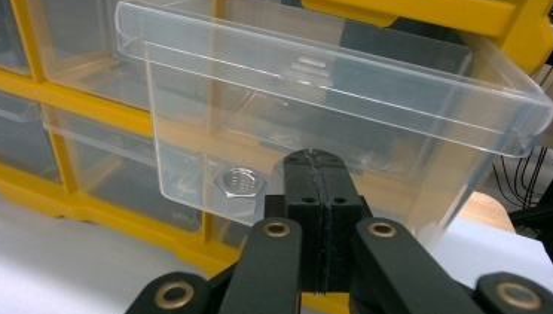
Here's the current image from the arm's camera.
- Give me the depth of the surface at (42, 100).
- 21.3cm
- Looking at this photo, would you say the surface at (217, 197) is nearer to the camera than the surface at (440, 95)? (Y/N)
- N
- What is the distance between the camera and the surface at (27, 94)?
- 21.4cm
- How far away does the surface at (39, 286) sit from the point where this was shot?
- 22.3cm
